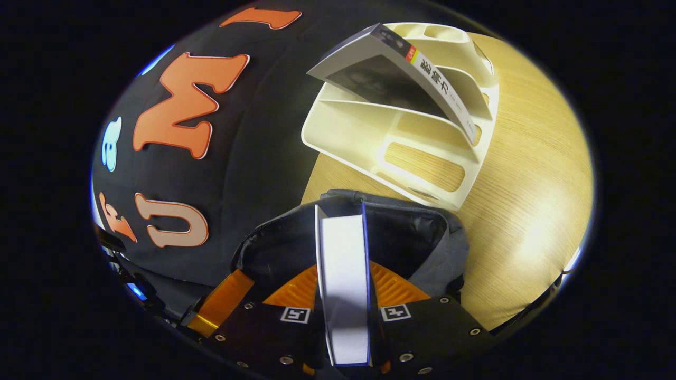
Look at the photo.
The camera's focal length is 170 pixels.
Query: Say whether the point at [319, 155] sits closer to the lens than the bookshelf seen at [422, 174] does. Yes or no?
Result: no
Query: Would you say the point at [476, 132] sits under 10 cm away from the camera? Yes or no?
Result: no
Query: ok so the point at [298, 188] and the point at [340, 252], which one is further away from the camera in this shot
Answer in a sentence.
Result: Of the point at [298, 188] and the point at [340, 252], the one with the larger depth is the point at [298, 188].
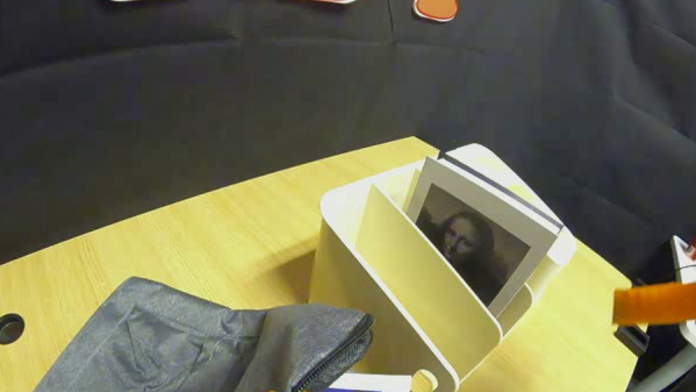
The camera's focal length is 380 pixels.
Query: Say whether the point at [203, 22] sits closer to the lens than the grey schoolbag seen at [142, 376] does. Yes or no?
Result: no
Query: Would you say the wooden table seen at [188, 252] sits under 21 cm away from the camera? Yes or no?
Result: no
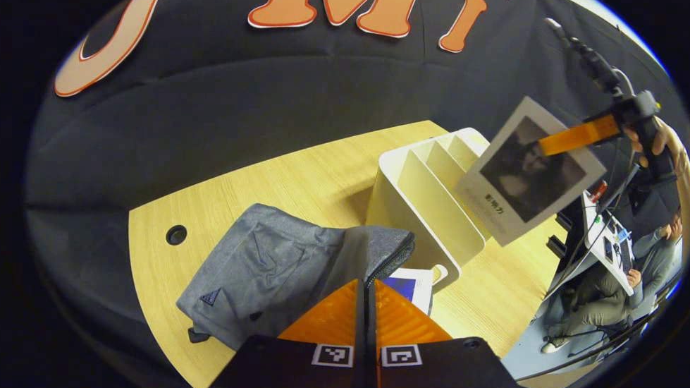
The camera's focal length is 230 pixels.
Query: Say whether the grey-bordered dark photo cover seen at [531, 171] sits closer to the lens than the grey fabric schoolbag seen at [263, 274] does. Yes or no?
Result: yes
Query: Would you say the point at [511, 304] sits under 80 cm away from the camera? Yes or no?
Result: yes
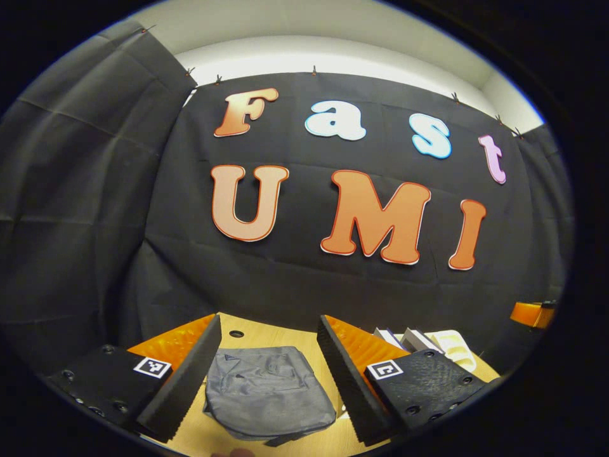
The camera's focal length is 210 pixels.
Query: Say whether the wooden table seen at [250, 331] sits closer to the lens than the point at [345, 355] does. Yes or no?
Result: no
Query: Would you say the bookshelf seen at [419, 341] sits under 17 cm away from the camera? Yes or no?
Result: no
